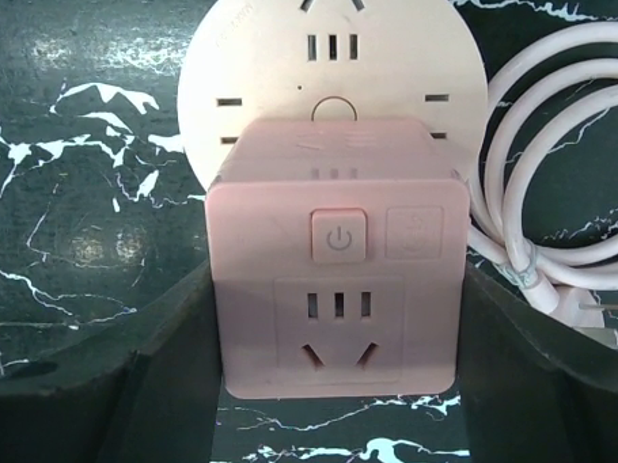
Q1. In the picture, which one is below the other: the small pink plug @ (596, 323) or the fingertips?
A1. the small pink plug @ (596, 323)

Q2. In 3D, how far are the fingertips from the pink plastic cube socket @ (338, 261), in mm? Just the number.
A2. 29

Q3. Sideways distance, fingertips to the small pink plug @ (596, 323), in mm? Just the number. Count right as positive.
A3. 110

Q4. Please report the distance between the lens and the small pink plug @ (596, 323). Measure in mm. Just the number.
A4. 228

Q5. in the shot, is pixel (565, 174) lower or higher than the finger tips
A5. higher

